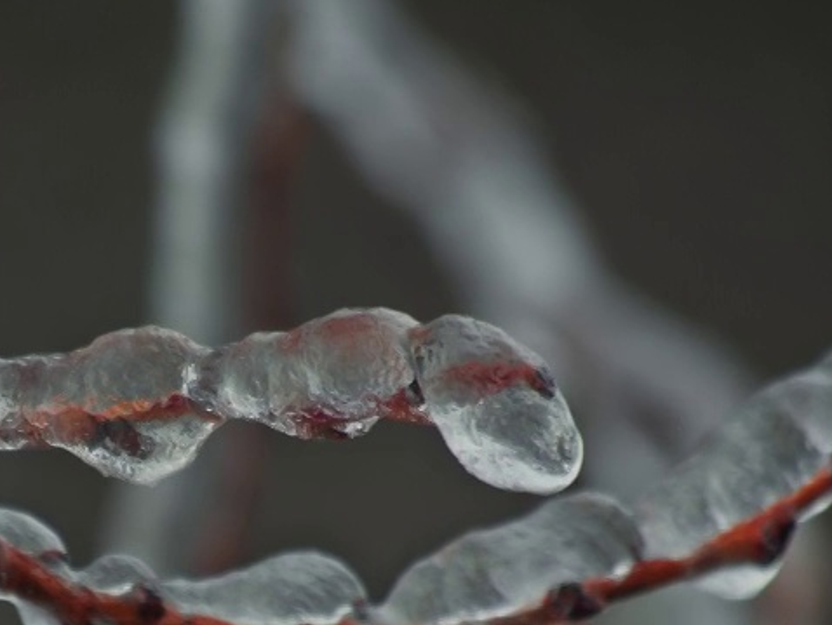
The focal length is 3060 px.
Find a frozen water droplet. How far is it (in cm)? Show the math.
Location: (496, 406)
Edges: (427, 324), (564, 486)
Apparent size = sqrt((564 - 427)^2 + (486 - 324)^2) = 212 px
Actual size ≈ 1.6 cm
Depth = focal length * actual size / apparent size = 3060 * 1.6 / 212 = 23.1 cm
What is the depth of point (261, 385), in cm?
22.9
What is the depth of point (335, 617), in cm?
24.9
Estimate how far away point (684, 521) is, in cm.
24.9
